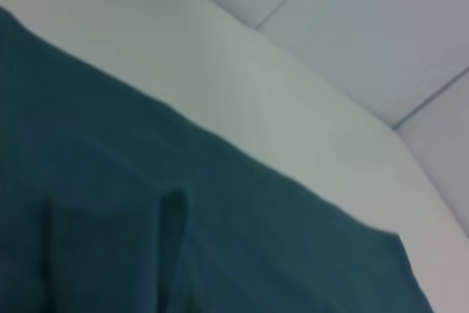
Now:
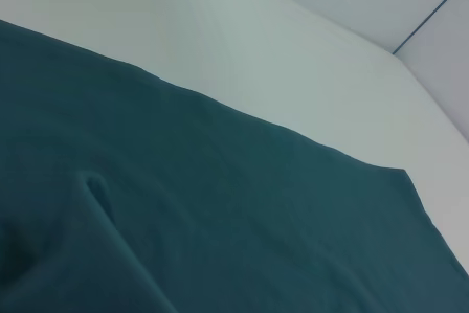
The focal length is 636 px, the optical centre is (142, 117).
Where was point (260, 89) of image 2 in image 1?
[272, 142]
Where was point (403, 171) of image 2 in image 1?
[397, 236]
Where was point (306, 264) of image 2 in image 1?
[306, 303]
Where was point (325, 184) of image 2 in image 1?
[326, 236]
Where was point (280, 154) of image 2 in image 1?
[288, 202]
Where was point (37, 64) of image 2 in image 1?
[85, 89]
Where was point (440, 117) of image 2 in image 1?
[432, 194]
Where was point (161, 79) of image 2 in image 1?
[188, 119]
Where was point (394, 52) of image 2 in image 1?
[394, 128]
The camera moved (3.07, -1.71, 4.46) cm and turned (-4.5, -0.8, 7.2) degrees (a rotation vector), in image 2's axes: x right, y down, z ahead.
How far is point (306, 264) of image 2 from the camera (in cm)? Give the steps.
Match in image 1: (306, 303)
Lens distortion: small
With the camera's turn undone = (306, 303) rotated by (4.5, 0.8, -7.2) degrees = (331, 229)
Shift in y = 229 − 264 = -35 px
Pixels from centre = 229 − 117 = 112 px
Depth = (focal length × move down − pixels from centre × move ahead) / shift = (636 × (-1.71) − 112 × 4.46) / (-35) = (-1087.56 − 499.52) / (-35) = -1587.08 / (-35) = 45.3 cm
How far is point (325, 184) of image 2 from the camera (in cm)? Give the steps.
Match in image 1: (326, 236)
Lens distortion: small
With the camera's turn undone = (326, 236) rotated by (4.5, 0.8, -7.2) degrees = (344, 161)
Shift in y = 161 − 184 = -23 px
Pixels from centre = 161 − 117 = 44 px
Depth = (focal length × move down − pixels from centre × move ahead) / shift = (636 × (-1.71) − 44 × 4.46) / (-23) = (-1087.56 − 196.24) / (-23) = -1283.8 / (-23) = 55.8 cm
